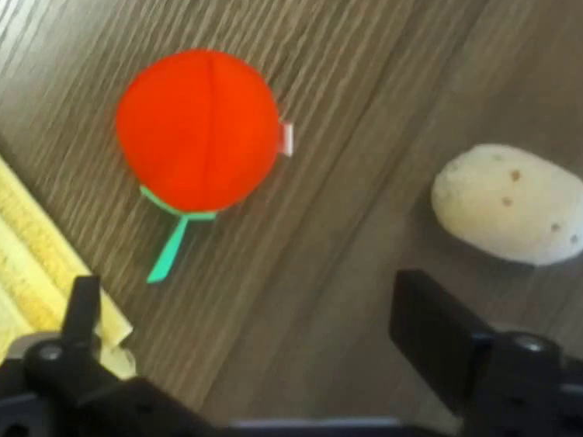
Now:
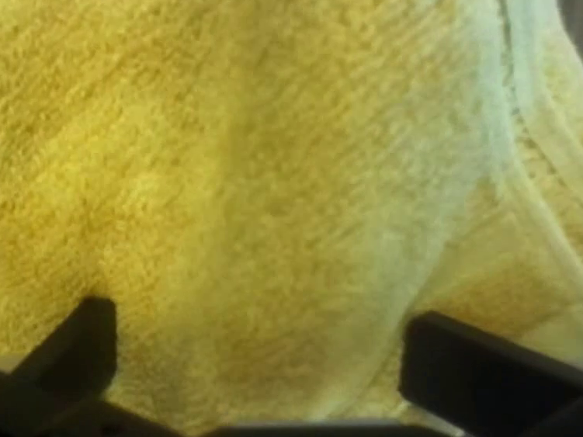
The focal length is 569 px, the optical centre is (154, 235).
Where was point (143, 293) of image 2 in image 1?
out of view
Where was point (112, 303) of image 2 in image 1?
out of view
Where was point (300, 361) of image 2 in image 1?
out of view
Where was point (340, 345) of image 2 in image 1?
out of view
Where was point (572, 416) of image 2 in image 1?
on the gripper
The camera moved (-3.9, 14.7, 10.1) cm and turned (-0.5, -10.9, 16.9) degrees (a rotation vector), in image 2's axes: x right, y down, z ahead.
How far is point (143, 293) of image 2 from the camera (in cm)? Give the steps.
In image 1: out of view, so can't triangulate
Depth: about 14.2 cm
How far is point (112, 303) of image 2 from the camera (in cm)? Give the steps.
In image 1: out of view, so can't triangulate
Depth: about 14.1 cm
